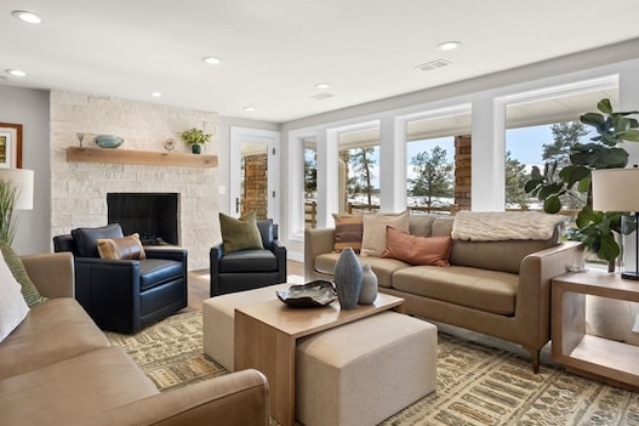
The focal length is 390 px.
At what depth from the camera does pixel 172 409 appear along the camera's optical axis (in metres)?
0.86

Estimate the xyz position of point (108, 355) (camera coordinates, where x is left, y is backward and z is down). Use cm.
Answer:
(82, -152, 55)

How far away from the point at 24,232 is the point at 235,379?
4.46 m

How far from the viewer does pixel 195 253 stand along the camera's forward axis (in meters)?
5.43

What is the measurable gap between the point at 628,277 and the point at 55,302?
11.1 ft

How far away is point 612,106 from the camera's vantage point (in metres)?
3.41

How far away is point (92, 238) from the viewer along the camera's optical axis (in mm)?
3155

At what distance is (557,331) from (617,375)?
1.11ft

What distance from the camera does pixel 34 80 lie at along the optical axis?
3.89 m

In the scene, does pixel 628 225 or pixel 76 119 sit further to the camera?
pixel 76 119

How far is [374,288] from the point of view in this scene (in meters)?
2.28

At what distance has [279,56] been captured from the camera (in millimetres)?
3282

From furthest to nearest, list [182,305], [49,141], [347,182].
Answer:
[347,182], [49,141], [182,305]

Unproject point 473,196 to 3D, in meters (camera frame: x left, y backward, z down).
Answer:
(-1.61, -4.16, -0.18)

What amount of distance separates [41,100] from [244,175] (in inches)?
109

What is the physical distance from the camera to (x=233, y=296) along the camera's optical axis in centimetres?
267

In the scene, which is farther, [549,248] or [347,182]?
[347,182]

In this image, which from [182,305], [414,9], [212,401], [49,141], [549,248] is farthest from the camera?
[49,141]

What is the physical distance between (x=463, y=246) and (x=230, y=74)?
2.70 metres

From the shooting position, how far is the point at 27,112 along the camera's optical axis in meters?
4.20

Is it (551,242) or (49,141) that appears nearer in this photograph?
(551,242)

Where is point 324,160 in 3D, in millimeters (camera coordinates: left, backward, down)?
(-64, -5809, -783)

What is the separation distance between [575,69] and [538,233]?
1511 mm
